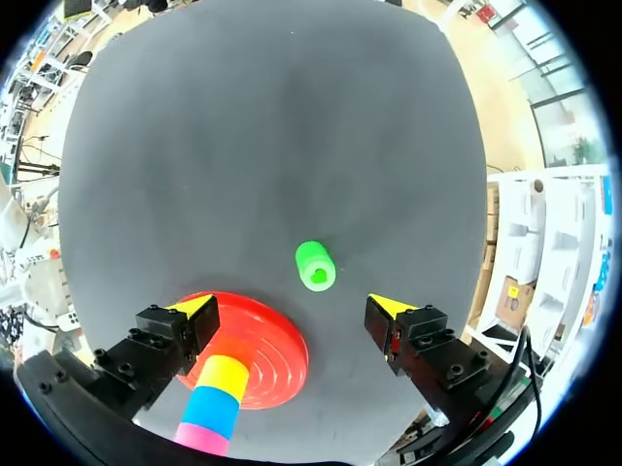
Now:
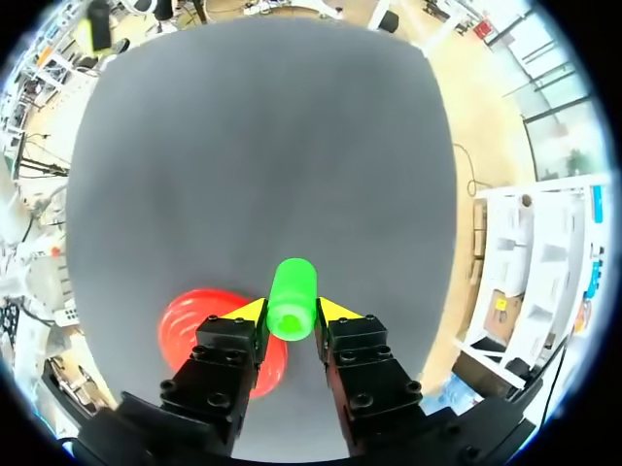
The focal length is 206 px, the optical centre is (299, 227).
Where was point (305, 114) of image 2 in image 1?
[320, 83]
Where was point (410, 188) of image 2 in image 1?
[440, 169]
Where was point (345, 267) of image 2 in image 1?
[373, 260]
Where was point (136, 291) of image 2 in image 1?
[135, 295]
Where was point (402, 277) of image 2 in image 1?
[433, 268]
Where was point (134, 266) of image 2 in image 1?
[131, 268]
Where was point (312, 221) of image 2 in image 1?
[335, 207]
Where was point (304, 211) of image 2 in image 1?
[325, 195]
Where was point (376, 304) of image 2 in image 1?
[406, 300]
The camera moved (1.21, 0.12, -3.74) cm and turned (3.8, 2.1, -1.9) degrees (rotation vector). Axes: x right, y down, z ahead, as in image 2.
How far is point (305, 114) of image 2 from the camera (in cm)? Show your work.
In image 1: (320, 83)
Lens distortion: too large to triangulate
Estimated depth ≈ 22.0 cm
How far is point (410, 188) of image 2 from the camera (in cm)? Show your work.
In image 1: (440, 169)
Lens distortion: too large to triangulate
Estimated depth ≈ 23.0 cm
